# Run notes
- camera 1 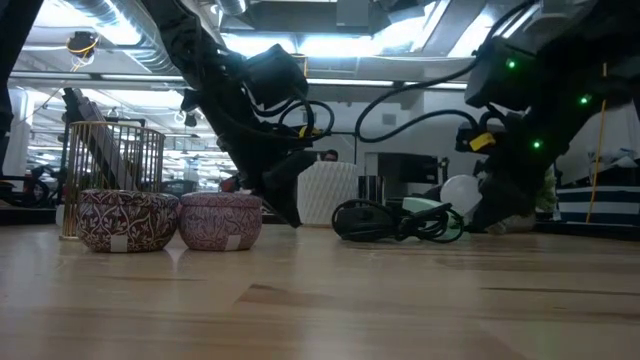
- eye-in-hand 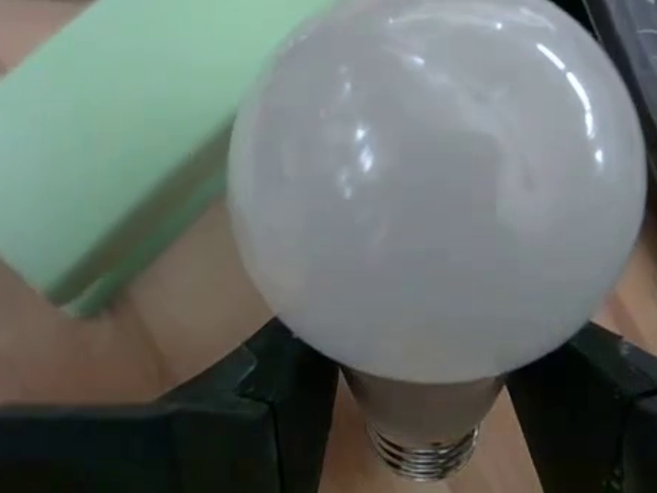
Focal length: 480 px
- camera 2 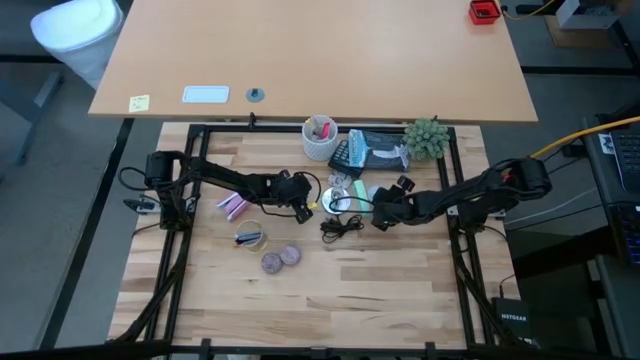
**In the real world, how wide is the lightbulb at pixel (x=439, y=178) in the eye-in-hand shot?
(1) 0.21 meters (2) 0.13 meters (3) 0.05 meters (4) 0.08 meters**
(3) 0.05 meters

